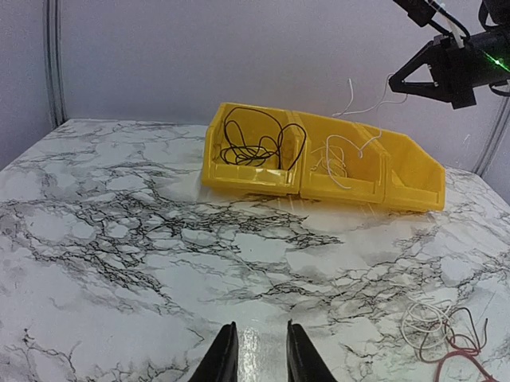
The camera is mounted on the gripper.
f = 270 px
**Along the approach direction, how far is the yellow bin located at [264, 178] past the fingertips? Roughly is fine.**
Looks like 24 centimeters.

